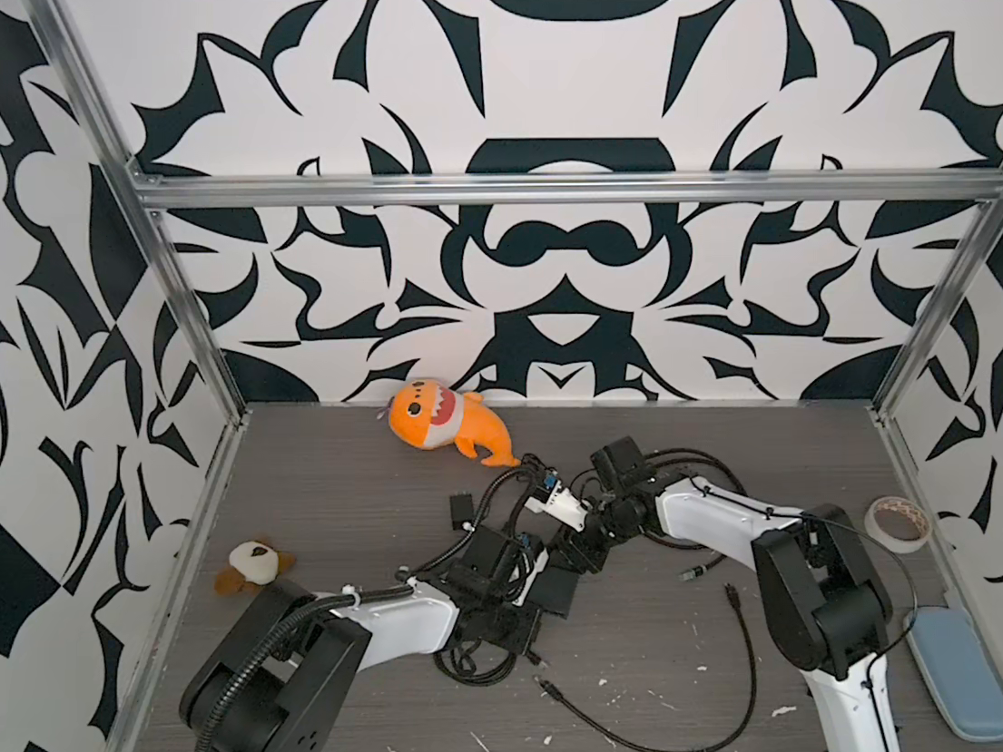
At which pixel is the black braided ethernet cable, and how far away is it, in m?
(749, 684), 0.916 m
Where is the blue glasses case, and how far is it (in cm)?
(958, 675), 89.9 cm
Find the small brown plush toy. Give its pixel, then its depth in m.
(252, 562), 0.998 m
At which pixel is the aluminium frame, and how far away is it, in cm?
(147, 193), 95.4 cm
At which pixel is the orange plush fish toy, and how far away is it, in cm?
(422, 414), 110.9 cm
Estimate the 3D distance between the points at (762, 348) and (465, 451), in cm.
55.7
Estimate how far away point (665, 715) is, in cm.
89.1
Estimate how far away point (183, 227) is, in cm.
101.1
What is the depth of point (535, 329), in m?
1.172
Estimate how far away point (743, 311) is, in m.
1.151
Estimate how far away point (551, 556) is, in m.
0.934
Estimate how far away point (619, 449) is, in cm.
88.6
